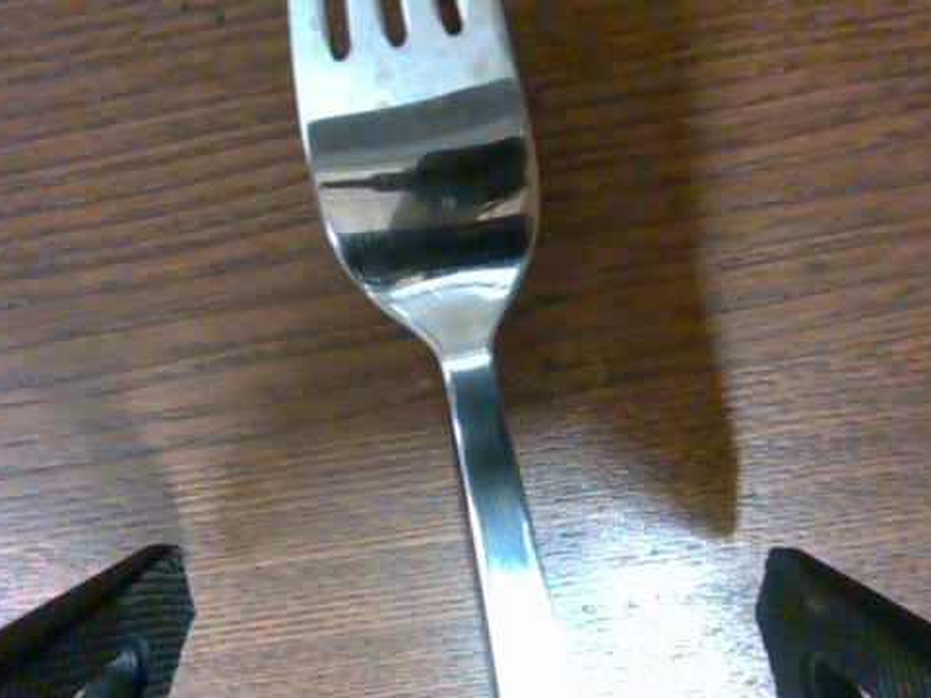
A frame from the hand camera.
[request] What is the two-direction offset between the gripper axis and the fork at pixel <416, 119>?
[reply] left 0.6 cm, up 6.5 cm
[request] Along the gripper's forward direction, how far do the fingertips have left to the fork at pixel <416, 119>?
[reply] 0.5 cm
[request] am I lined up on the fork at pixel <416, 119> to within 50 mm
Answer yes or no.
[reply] no
